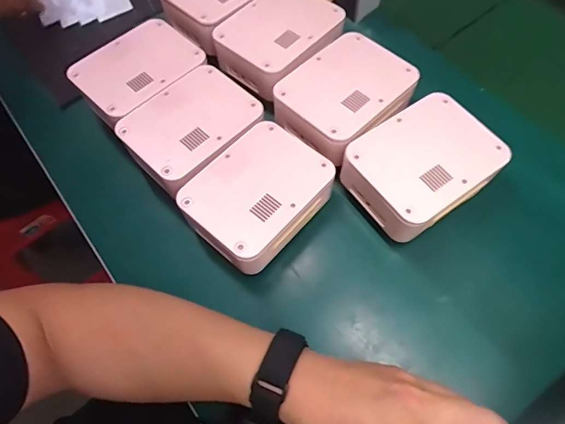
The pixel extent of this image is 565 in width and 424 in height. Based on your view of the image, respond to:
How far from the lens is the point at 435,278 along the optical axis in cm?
35.8

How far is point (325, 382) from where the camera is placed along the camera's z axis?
0.881 ft

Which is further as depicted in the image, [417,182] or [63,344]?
[417,182]

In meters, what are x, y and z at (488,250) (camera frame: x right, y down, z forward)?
(0.197, 0.037, 0.365)

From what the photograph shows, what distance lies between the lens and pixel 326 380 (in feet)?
0.885

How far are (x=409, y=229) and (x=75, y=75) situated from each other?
1.259 feet

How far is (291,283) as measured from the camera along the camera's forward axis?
1.307 feet

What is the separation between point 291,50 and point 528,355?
14.33 inches

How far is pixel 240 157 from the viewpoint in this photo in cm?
36.9

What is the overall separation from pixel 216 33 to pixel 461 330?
38.8 cm

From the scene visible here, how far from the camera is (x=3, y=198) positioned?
0.656 meters

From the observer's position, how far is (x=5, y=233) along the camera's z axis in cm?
72.7

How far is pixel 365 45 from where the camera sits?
1.339 feet

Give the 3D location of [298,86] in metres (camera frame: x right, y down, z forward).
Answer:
(0.016, -0.126, 0.389)

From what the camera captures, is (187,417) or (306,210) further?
(187,417)

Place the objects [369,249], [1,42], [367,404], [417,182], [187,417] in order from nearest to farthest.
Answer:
[367,404], [417,182], [369,249], [187,417], [1,42]

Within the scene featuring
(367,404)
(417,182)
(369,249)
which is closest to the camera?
(367,404)

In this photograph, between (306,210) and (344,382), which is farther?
(306,210)

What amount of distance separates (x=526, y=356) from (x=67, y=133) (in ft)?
2.116

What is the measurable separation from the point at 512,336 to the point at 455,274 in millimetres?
69

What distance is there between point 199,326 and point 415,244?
21.5cm

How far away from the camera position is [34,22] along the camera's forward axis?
54.3 centimetres

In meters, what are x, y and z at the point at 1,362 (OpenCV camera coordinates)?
(-0.235, 0.126, 0.321)
